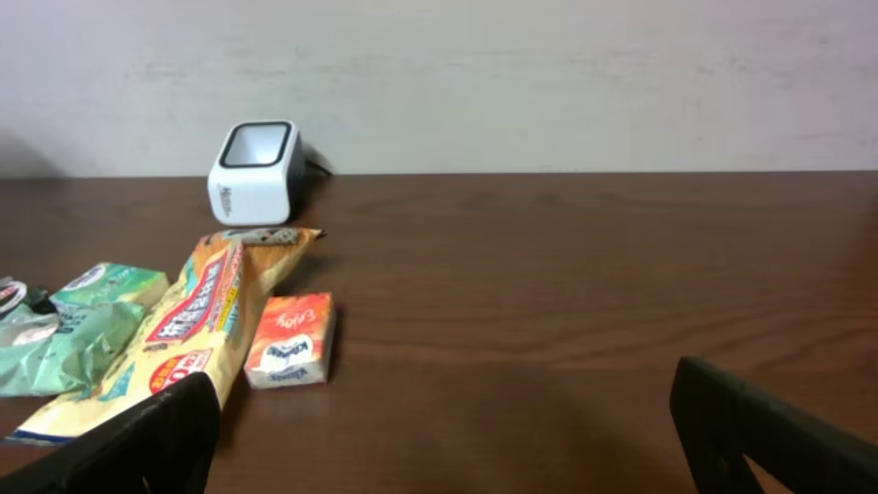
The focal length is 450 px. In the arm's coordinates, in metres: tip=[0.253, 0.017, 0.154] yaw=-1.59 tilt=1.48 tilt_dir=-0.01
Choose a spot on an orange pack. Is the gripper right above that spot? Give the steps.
Orange pack: pixel (292, 340)
Where the gripper would land: below the image
Offset right in the image ≈ -0.103 m
Offset up in the image ≈ 0.166 m
Image right, in the arm's axes = (cos(yaw), sin(yaw)) = (cos(-1.59), sin(-1.59)) = (-0.019, -1.000)
Image up, in the arm's axes = (-sin(yaw), cos(yaw)) = (1.000, -0.019)
Move = offset right × image right + offset up × image up = -0.103 × (-0.019, -1.000) + 0.166 × (1.000, -0.019) = (0.168, 0.100) m
Goal = tip + move = (0.253, 0.017) + (0.168, 0.100) = (0.421, 0.117) m
Distance to move = √(0.168² + 0.100²) = 0.196 m
Lined up (within 0.02 m)? 0.196 ≥ 0.02, so no
